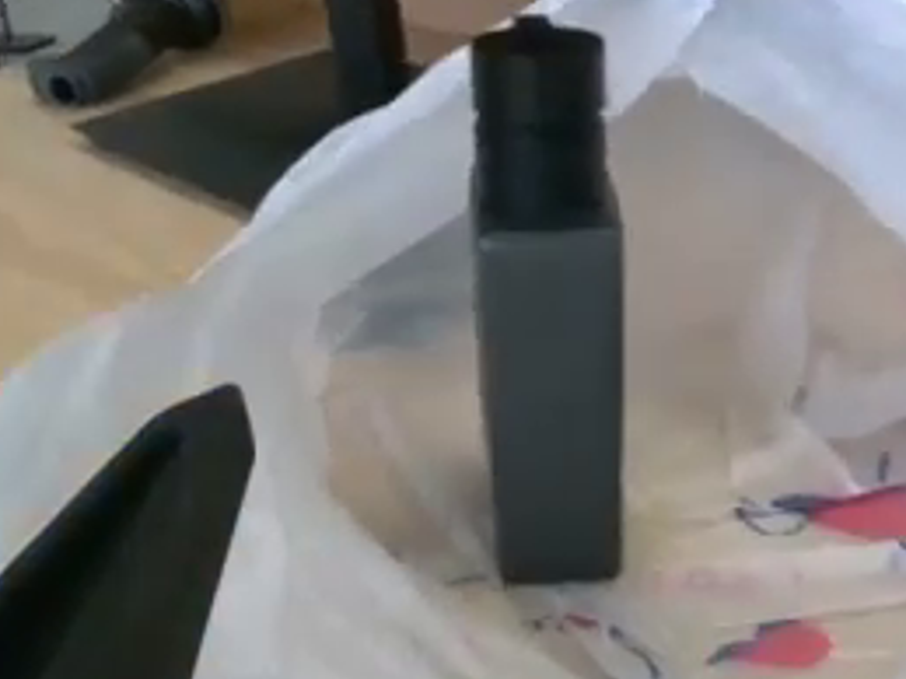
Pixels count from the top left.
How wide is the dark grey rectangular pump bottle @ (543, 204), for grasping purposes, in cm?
3.5 cm or so.

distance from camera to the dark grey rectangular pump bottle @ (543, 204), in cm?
28.0 cm.

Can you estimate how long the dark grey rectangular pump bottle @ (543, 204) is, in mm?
146 mm.

